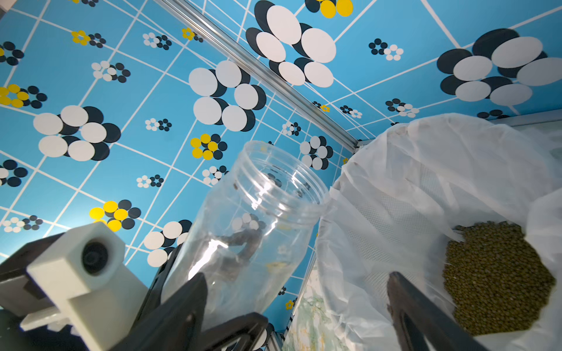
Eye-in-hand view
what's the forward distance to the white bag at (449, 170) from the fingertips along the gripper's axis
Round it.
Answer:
About 16 cm
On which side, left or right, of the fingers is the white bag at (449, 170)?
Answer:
Right
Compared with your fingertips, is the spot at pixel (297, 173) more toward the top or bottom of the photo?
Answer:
Top
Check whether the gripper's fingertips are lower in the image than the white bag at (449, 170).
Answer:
Yes
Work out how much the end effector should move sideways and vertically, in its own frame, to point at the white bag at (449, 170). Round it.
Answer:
Right by 20 cm; down by 2 cm
